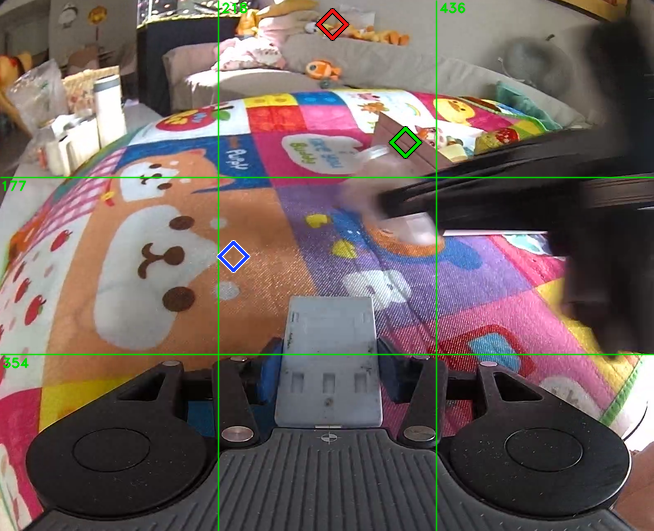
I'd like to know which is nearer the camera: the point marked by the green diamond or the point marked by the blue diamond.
The point marked by the blue diamond
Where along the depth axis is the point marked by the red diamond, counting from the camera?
1583 mm
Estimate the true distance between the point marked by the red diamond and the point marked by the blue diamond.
2091 mm
